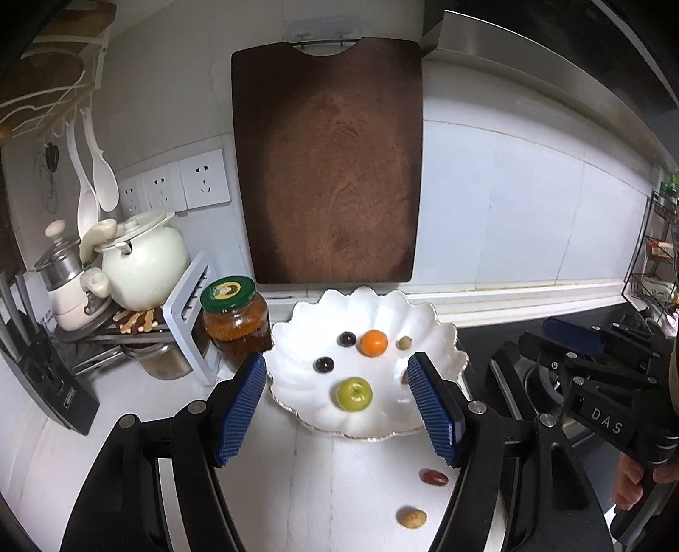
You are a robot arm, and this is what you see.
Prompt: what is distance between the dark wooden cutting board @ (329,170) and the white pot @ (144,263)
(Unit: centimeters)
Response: Around 29 cm.

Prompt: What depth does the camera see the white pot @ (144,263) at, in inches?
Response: Close to 11 in.

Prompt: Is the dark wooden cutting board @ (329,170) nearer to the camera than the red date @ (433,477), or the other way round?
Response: It looks like the red date is nearer.

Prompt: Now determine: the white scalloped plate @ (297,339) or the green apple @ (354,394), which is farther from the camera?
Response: The white scalloped plate, it's more distant.

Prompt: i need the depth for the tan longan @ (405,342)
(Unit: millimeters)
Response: Estimated at 407 mm.

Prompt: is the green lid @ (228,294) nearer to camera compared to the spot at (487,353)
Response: Yep

